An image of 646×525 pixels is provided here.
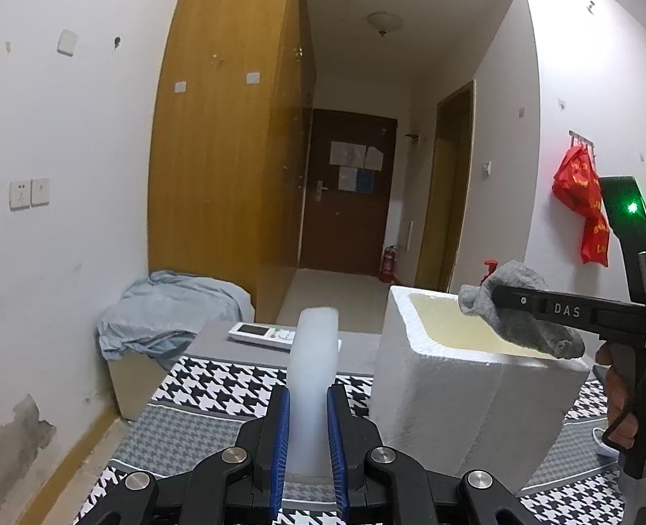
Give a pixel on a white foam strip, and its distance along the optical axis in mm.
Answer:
[312, 366], 127 mm

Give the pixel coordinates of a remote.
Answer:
[271,335]

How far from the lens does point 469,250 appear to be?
1.971m

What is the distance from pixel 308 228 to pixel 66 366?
130.99 inches

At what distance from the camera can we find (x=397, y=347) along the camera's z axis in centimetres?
26.4

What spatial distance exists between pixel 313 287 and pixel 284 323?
98.2cm

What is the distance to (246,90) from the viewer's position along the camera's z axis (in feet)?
4.224

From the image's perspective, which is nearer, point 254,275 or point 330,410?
point 330,410

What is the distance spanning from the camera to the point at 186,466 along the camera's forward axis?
0.246 metres

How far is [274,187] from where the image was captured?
1.740 metres

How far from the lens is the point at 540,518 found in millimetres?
188

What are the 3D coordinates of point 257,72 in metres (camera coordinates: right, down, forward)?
(-0.286, -0.900, 1.268)

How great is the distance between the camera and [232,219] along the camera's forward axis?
56.07 inches

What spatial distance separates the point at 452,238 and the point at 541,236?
3.567 ft

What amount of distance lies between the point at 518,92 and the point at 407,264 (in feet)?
7.401

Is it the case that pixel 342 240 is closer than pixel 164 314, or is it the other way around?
pixel 164 314

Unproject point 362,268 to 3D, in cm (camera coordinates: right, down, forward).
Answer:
(50.8, 6.9, 408.4)

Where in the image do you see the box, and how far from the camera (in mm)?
[439, 397], 206 mm

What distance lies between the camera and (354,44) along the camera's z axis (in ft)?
8.750

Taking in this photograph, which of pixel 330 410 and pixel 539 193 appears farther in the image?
pixel 539 193
